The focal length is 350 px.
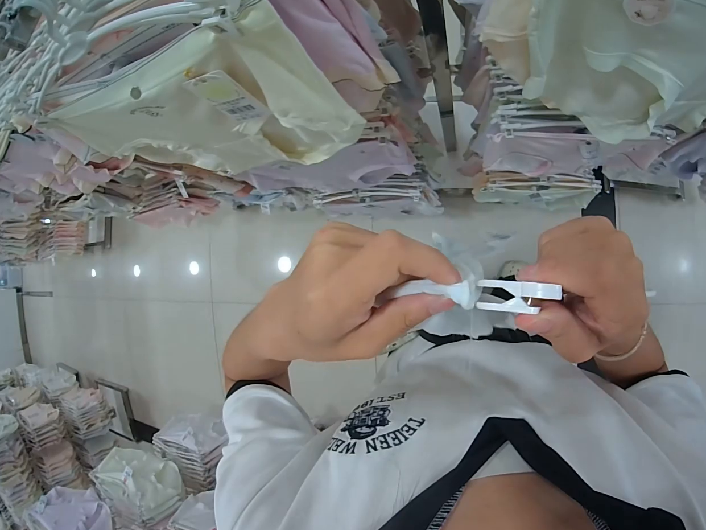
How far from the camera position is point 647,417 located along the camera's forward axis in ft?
0.55

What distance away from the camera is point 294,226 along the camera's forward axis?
5.237 feet

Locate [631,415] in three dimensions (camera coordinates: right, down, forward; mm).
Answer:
(198, 109, 176)

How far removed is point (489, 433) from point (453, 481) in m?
0.04

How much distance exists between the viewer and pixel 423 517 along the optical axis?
152 mm

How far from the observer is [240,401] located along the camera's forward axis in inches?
10.65

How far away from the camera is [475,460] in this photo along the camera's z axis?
0.18 meters

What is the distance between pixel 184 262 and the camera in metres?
1.60

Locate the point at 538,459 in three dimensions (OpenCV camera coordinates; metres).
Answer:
(0.105, 0.115, 0.160)

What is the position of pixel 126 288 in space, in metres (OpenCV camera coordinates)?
(-1.400, 0.108, 1.802)

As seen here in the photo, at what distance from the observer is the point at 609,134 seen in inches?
10.03

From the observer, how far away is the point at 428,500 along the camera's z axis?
0.531 ft

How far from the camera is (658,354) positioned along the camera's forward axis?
223 millimetres
